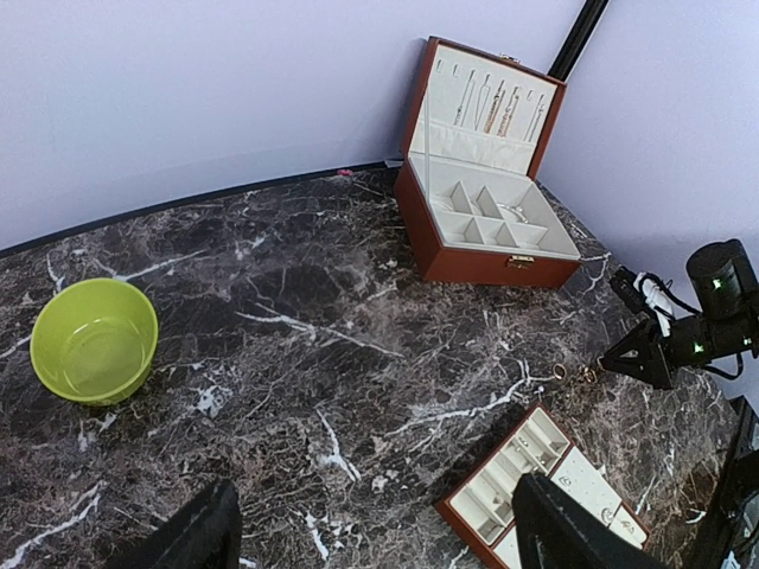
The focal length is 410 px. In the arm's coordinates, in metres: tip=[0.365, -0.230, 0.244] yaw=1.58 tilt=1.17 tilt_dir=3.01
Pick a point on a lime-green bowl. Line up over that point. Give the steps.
Lime-green bowl: at (96, 332)
Spot straight below the gripper: (288, 553)
Gap right in the image ≈ -0.195 m
Gap up in the image ≈ 0.154 m
Image right, in the arm's axes = (cos(yaw), sin(yaw)) = (cos(1.58), sin(1.58)) = (-0.009, 1.000)
Image up, in the arm's axes = (-sin(yaw), cos(yaw)) = (-1.000, -0.009)
Move = gap right × image right + gap up × image up = -0.195 × (-0.009, 1.000) + 0.154 × (-1.000, -0.009) = (-0.152, -0.196) m
Goal = tip + move = (0.365, -0.230) + (-0.152, -0.196) = (0.213, -0.426) m
Length of the move = √((-0.152)² + (-0.196)²) = 0.248 m
Lined up to begin with (within 0.02 m)? 0.248 ≥ 0.02, so no
